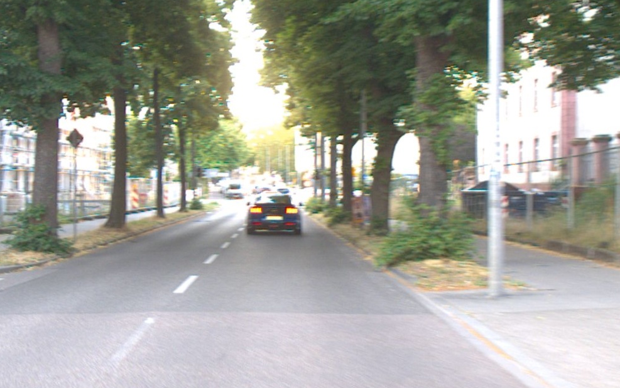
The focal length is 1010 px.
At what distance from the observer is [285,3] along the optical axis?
114ft

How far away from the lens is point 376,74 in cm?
2821

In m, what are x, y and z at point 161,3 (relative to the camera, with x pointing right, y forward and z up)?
(-4.67, 31.46, 5.69)

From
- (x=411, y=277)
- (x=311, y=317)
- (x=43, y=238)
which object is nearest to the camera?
(x=311, y=317)

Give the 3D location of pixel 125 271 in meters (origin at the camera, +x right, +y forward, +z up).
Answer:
(-3.39, 18.56, -1.37)

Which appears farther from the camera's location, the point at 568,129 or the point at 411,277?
the point at 568,129

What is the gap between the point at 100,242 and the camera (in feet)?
93.5

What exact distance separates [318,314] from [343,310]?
589mm

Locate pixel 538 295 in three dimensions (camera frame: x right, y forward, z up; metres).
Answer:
(3.06, 13.91, -1.30)

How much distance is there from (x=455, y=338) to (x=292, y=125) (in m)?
69.5

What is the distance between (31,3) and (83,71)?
251 centimetres

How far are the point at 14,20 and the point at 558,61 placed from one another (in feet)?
52.1

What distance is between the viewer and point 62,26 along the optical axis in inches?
995

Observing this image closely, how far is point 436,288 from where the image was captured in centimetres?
1486

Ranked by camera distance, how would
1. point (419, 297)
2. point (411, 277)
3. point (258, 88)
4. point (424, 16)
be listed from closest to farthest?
point (419, 297) < point (411, 277) < point (424, 16) < point (258, 88)

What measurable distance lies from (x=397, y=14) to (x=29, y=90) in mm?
8981

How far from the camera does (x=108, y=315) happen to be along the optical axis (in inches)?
460

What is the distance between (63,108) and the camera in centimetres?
2301

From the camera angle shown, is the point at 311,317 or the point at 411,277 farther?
the point at 411,277

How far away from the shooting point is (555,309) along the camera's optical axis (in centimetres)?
1219

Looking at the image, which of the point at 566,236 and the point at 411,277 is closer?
the point at 411,277

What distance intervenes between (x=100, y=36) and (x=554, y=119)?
35936 mm

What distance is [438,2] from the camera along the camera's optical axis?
17983mm
